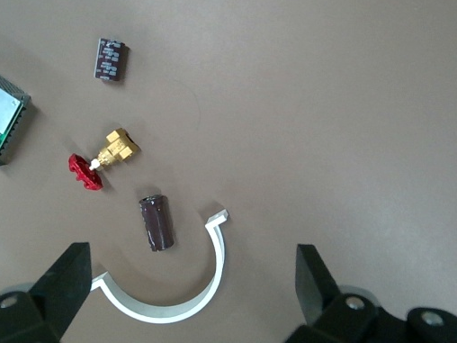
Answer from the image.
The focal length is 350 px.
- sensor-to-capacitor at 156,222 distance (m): 0.410
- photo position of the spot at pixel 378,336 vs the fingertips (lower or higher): lower
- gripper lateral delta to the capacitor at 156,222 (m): left 0.059
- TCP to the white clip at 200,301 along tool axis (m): 0.239
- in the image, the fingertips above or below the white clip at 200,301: above
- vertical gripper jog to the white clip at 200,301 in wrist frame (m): down 0.164
